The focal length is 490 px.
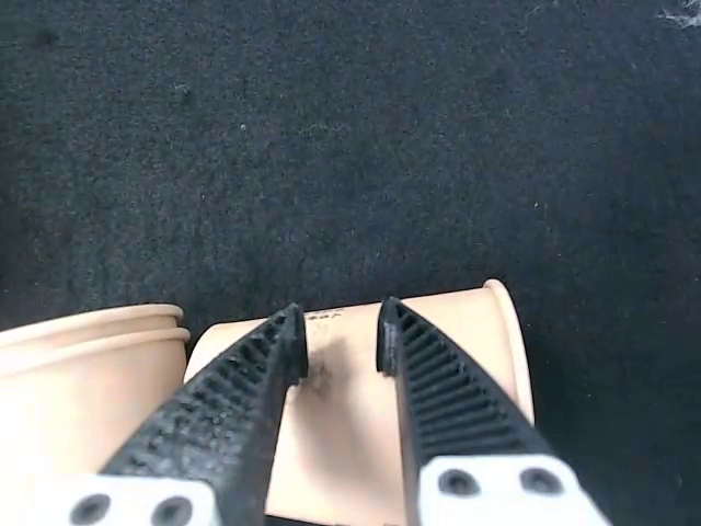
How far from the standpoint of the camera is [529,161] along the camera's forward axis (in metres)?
0.219

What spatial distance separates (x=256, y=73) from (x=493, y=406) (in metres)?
0.200

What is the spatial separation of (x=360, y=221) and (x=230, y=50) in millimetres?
110

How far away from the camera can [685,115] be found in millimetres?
221

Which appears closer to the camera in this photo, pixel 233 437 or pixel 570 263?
pixel 233 437

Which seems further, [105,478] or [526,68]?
[526,68]

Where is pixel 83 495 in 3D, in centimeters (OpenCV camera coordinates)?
(-4.2, 3.5, 7.4)

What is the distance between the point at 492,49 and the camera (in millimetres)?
235

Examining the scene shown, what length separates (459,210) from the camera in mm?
215

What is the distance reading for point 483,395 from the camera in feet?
0.330

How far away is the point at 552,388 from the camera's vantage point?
0.632 ft

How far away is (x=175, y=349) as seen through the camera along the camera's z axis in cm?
18.6

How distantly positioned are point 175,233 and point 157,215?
1.3 cm

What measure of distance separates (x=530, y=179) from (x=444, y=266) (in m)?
0.055

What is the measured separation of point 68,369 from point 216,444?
3.46 inches

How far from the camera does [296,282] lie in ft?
0.684

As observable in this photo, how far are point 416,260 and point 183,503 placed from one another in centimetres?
14.9

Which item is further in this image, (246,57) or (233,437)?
(246,57)

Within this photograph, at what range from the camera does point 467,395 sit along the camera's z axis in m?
0.102

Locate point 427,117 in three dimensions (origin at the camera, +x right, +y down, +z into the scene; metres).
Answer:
(0.030, -0.067, 0.227)

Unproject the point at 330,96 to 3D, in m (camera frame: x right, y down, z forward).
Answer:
(-0.015, -0.078, 0.233)
